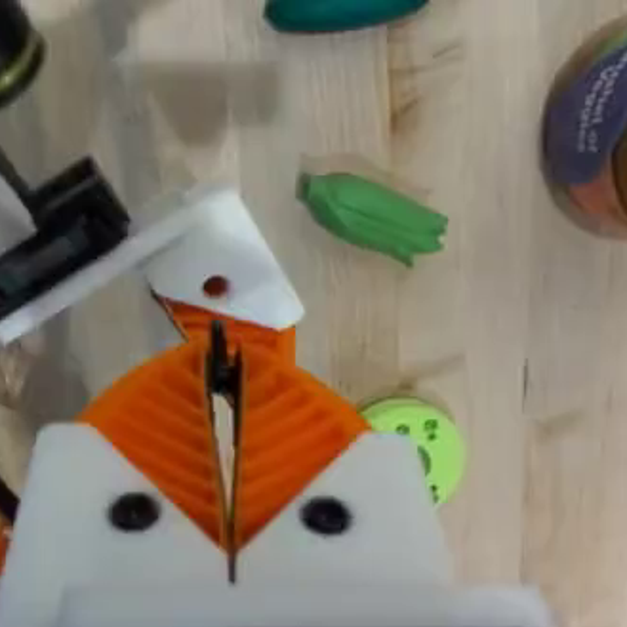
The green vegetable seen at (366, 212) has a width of 3 cm.
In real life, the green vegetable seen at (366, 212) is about 9 cm long.
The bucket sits 36 cm from the camera.
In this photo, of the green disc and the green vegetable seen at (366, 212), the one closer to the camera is the green vegetable.
